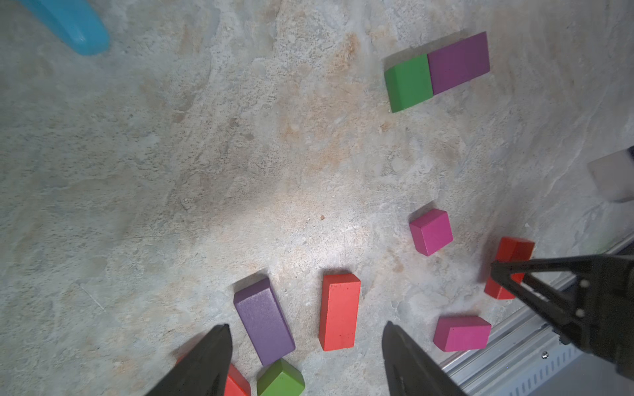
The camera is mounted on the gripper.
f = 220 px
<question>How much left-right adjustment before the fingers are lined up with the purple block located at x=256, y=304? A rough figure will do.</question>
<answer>left: 4 centimeters</answer>
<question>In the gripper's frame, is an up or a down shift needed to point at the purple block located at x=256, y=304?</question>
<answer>down</answer>
